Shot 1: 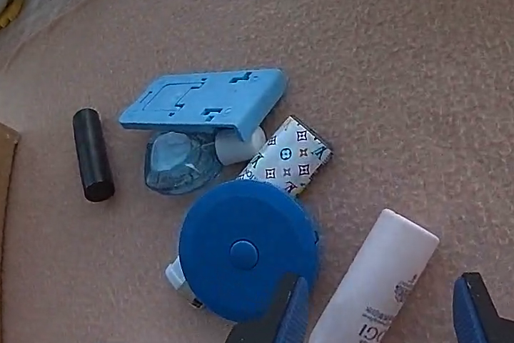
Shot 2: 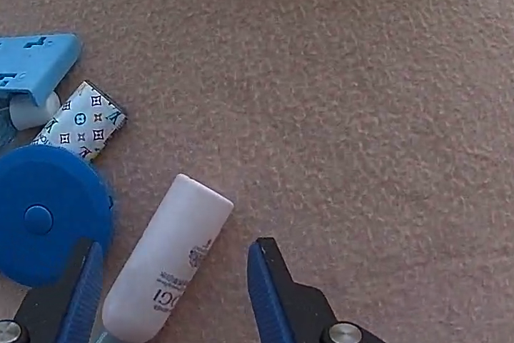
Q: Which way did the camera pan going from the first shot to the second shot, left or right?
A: right
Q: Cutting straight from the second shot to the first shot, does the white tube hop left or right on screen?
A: right
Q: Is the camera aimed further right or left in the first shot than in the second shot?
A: left
